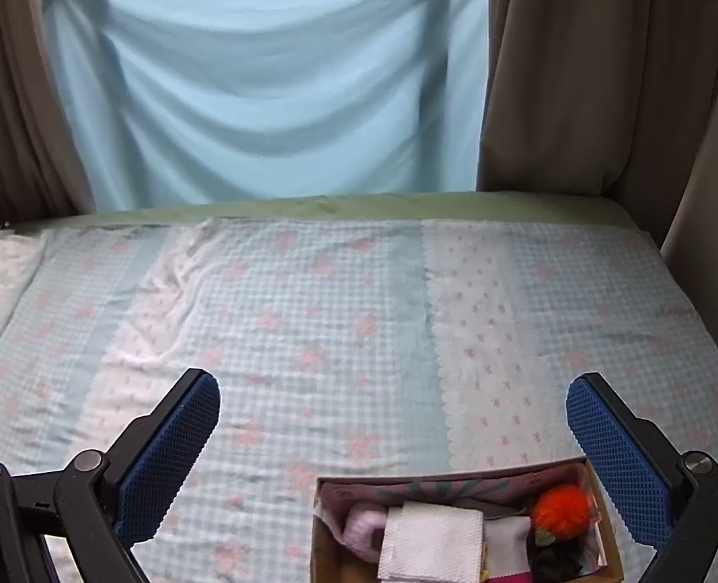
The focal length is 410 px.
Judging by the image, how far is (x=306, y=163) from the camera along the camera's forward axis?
3.756 feet

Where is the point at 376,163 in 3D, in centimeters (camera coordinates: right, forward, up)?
(4.8, 114.7, 36.4)

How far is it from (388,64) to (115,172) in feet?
3.048

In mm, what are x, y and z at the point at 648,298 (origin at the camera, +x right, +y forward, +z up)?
(562, 670, -25)

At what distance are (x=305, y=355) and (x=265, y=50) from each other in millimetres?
769

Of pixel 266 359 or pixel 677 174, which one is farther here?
pixel 677 174

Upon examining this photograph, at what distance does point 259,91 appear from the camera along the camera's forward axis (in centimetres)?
99.2

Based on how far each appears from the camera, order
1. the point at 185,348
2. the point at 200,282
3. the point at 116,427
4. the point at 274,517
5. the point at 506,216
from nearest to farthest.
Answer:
the point at 274,517, the point at 116,427, the point at 185,348, the point at 200,282, the point at 506,216

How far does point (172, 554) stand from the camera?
17.18 inches

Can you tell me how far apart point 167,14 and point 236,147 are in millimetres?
445

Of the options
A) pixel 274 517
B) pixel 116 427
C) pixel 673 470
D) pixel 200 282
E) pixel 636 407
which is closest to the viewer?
pixel 673 470

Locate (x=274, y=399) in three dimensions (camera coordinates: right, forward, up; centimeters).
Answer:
(-12.9, 61.0, -16.4)

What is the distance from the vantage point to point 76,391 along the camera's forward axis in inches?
24.20

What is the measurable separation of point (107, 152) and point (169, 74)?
1.193 feet

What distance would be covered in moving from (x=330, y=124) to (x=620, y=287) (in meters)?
0.827

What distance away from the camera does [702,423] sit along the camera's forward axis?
0.474 meters

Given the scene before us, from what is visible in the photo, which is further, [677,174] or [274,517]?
[677,174]

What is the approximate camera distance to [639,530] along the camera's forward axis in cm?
6.8

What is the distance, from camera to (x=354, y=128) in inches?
42.06

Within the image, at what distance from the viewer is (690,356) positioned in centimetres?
56.2

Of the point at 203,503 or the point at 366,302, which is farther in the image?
the point at 366,302

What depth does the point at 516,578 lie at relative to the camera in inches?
14.01

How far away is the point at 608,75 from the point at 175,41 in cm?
106.9
